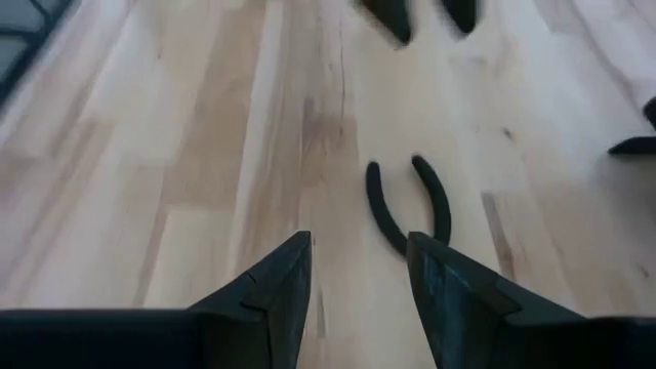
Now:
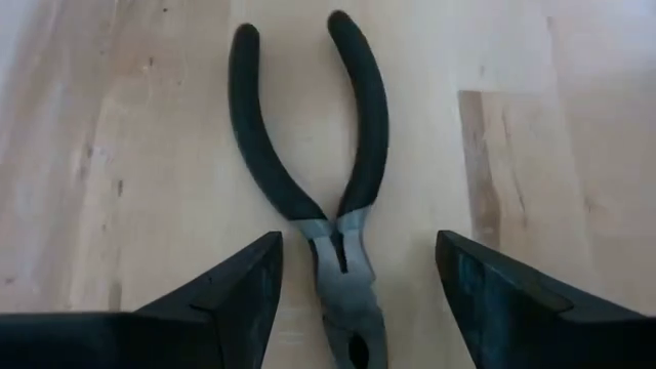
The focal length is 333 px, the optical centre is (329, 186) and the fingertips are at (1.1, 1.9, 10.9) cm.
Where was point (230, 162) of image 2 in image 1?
[370, 230]
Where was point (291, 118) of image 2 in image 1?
[398, 207]
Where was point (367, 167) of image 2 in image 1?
[444, 228]
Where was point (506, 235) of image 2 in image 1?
[516, 265]
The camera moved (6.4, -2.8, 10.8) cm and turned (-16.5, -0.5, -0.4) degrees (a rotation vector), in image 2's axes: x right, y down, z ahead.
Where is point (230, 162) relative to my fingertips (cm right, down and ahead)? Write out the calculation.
Same point in image 1: (370, 230)
Lens distortion: small
With the camera's turn undone = (370, 230) rotated by (16.5, 0.5, 0.4) degrees = (373, 134)
Shift in x = 373 − 230 = 143 px
Pixels from centre = 373 − 329 = 44 px
Depth = (focal length × move right − pixels from centre × move ahead) / shift = (333 × 6.4 − 44 × 10.8) / 143 = (2131.2 − 475.2) / 143 = 1656 / 143 = 11.6 cm
Right of the camera = (x − centre x) × depth / focal length = (230 − 329) × 11.6 / 333 = -3.4 cm
Down from the camera = (y − centre y) × depth / focal length = (162 − 186) × 11.6 / 333 = -0.8 cm
From the fingertips = (right, down, depth) − fingertips = (-3.4, -0.8, 11.6) − (1.1, 1.9, 10.9) = (-4.5, -2.7, 0.7) cm
Is that point where the fingertips would close? no
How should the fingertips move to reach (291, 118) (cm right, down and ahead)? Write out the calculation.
Same point in image 1: (398, 207)
Lens distortion: small
With the camera's turn undone = (398, 207) rotated by (16.5, 0.5, 0.4) degrees = (403, 110)
Shift in x = 403 − 291 = 112 px
Pixels from centre = 403 − 329 = 74 px
Depth = (focal length × move right − pixels from centre × move ahead) / shift = (333 × 6.4 − 74 × 10.8) / 112 = (2131.2 − 799.2) / 112 = 1332 / 112 = 11.9 cm
Right of the camera = (x − centre x) × depth / focal length = (291 − 329) × 11.9 / 333 = -1.4 cm
Down from the camera = (y − centre y) × depth / focal length = (118 − 186) × 11.9 / 333 = -2.4 cm
From the fingertips = (right, down, depth) − fingertips = (-1.4, -2.4, 11.9) − (1.1, 1.9, 10.9) = (-2.5, -4.3, 1.0) cm
Is that point where the fingertips would close? no
